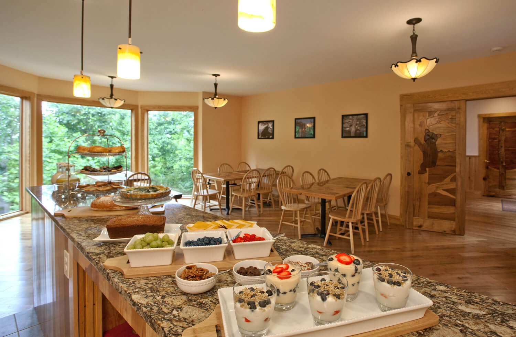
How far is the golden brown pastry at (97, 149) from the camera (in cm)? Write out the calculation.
Opposite edges: (88, 149), (108, 149)
True size: about 15.6 cm
Size in pixels = 108 - 88 = 20 px
Focal length: about 290 px
Distance from the camera = focal length * true size / size in pixels = 290 * 15.6 / 20 = 226.2 cm
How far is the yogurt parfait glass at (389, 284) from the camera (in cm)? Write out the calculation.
Opposite edges: (392, 263), (392, 309)
True size: about 12.5 cm
Size in pixels = 309 - 263 = 46 px
Distance from the camera = focal length * true size / size in pixels = 290 * 12.5 / 46 = 78.8 cm
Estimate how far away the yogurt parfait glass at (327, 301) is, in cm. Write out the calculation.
Opposite edges: (325, 271), (325, 324)
True size: about 13.1 cm
Size in pixels = 324 - 271 = 53 px
Distance from the camera = focal length * true size / size in pixels = 290 * 13.1 / 53 = 71.7 cm
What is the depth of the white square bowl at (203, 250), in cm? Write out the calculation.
Opposite edges: (180, 248), (227, 245)
True size: about 18.0 cm
Size in pixels = sqrt((227 - 180)^2 + (248 - 245)^2) = 47 px
Distance from the camera = focal length * true size / size in pixels = 290 * 18.0 / 47 = 111.1 cm
